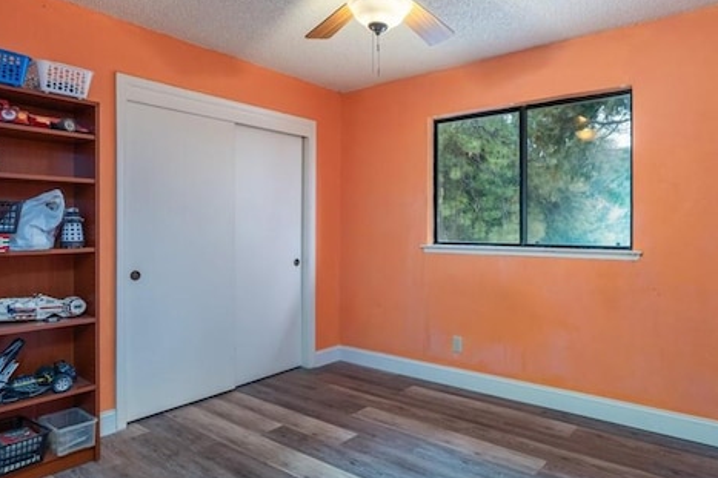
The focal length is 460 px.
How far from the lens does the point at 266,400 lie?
11.1 ft

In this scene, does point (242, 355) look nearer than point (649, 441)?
No

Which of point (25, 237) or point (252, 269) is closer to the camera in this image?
point (25, 237)

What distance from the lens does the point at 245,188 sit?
3.71 metres

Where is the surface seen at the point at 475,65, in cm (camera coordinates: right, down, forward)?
(89, -130, 344)

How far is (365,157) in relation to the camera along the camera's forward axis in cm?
419

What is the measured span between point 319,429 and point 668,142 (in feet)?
8.84

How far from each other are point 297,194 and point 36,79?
6.45 feet

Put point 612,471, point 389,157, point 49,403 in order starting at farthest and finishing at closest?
point 389,157
point 49,403
point 612,471

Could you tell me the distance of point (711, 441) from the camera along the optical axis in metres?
2.41

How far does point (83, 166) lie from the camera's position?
2.72 meters

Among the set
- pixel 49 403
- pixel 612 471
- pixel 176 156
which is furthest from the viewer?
pixel 176 156

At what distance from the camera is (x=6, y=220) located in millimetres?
2377

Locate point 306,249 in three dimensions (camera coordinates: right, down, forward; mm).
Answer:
(-446, 97, 4148)

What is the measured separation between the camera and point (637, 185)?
2700mm

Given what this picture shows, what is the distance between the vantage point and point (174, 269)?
10.6ft

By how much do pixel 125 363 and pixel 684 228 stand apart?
3433mm

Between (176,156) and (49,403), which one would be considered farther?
(176,156)

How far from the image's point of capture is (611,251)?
2785 mm

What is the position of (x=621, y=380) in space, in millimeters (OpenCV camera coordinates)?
(1644, 884, 2754)

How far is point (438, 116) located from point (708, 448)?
9.21 ft

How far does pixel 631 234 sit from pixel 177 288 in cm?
298

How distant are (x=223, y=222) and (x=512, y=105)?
2274mm
